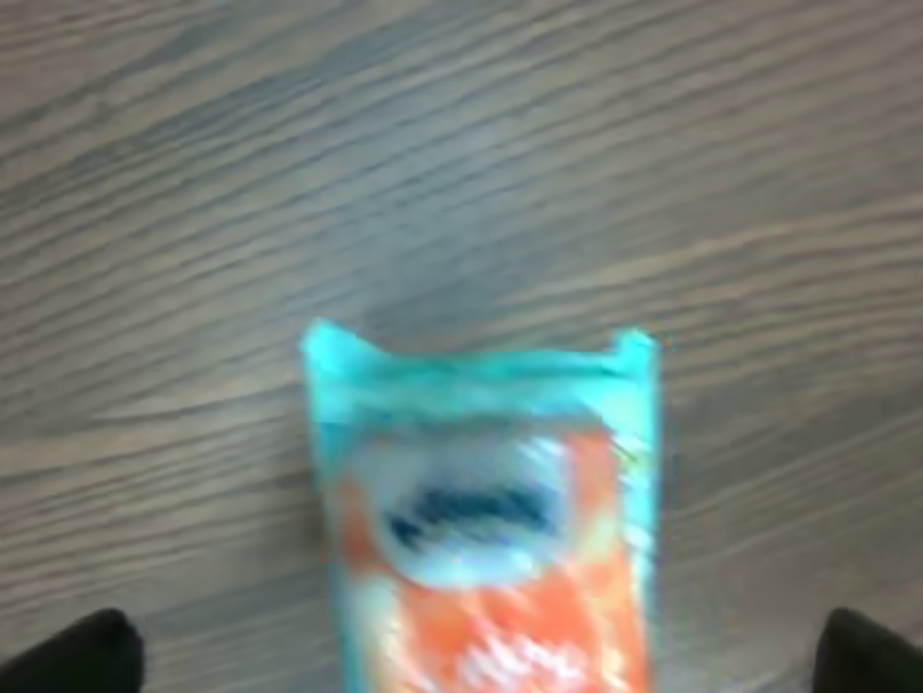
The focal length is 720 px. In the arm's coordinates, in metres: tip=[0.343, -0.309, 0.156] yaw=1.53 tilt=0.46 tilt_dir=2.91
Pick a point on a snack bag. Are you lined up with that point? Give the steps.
Snack bag: pixel (488, 449)
Spot straight below the gripper: (441, 587)
Error right in the image ≈ 0.008 m
Error up in the image ≈ 0.024 m
Image right, in the arm's axes = (cos(yaw), sin(yaw)) = (cos(1.53), sin(1.53)) = (0.041, 0.999)
Image up, in the arm's axes = (-sin(yaw), cos(yaw)) = (-0.999, 0.041)
Move = error right * image right + error up * image up = 0.008 * (0.041, 0.999) + 0.024 * (-0.999, 0.041) = (-0.024, 0.009) m
Target = tip + move = (0.343, -0.309) + (-0.024, 0.009) = (0.319, -0.300) m
Length of the move = sqrt((-0.024)^2 + 0.009^2) = 0.026 m
Lined up (within 0.02 m)? 0.026 >= 0.02, so no
